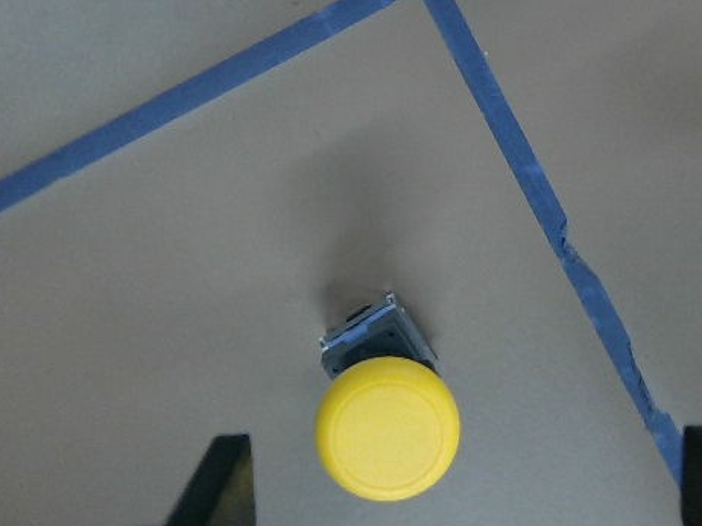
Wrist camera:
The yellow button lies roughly 30 millimetres from the fingertips.
